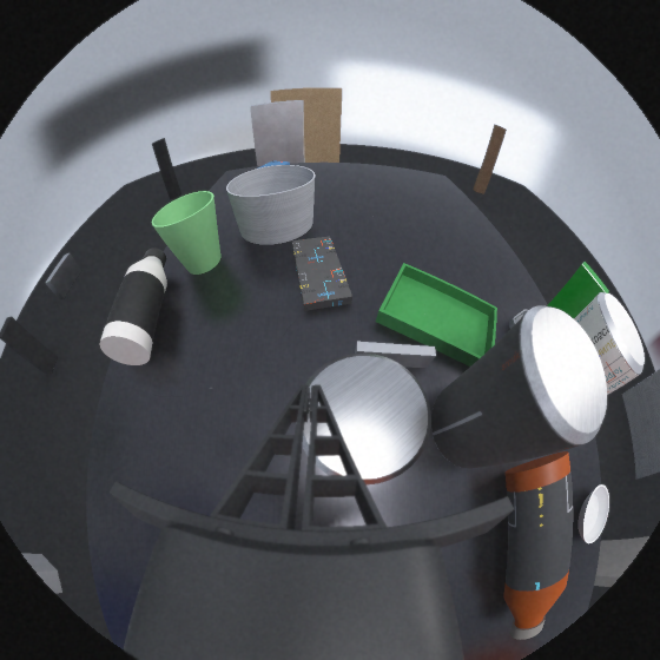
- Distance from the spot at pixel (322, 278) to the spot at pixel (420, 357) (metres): 0.115 meters
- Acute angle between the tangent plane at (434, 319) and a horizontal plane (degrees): 0 degrees
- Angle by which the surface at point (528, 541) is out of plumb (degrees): 23 degrees
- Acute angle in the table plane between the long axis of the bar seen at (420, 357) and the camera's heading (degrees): 88 degrees
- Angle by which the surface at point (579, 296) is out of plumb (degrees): 0 degrees
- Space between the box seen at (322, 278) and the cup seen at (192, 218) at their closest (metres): 0.086 meters
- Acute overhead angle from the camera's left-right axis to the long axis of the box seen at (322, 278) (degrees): 78 degrees
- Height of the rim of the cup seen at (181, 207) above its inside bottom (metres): 0.075 meters
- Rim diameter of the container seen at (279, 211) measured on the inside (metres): 0.106 meters
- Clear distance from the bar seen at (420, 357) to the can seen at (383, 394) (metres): 0.006 meters
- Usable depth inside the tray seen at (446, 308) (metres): 0.013 meters
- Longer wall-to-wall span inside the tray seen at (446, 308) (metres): 0.106 meters
